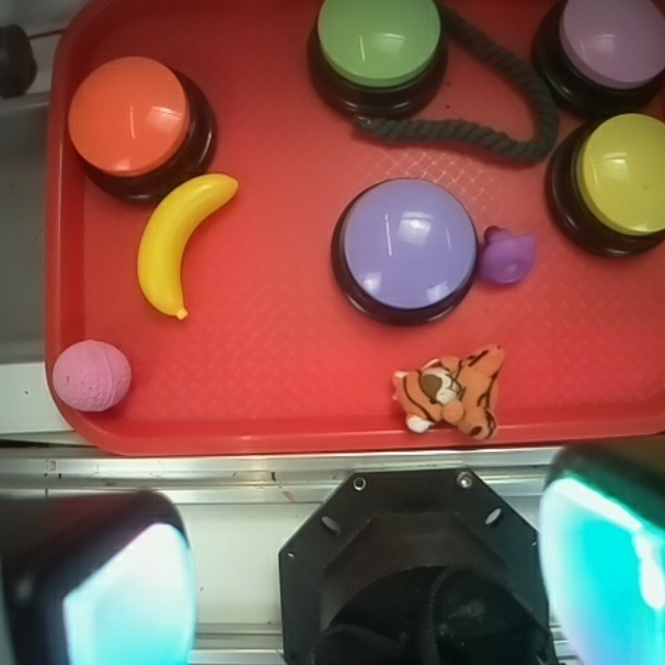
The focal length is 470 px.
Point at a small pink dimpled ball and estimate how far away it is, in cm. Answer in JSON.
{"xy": [93, 375], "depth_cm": 25.7}
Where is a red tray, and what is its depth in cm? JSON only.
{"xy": [268, 409], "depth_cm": 28.8}
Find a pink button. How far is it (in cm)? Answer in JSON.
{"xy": [612, 47], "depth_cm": 26.4}
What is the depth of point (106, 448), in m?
0.273
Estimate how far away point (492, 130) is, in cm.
29.5
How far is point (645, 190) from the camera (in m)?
0.262
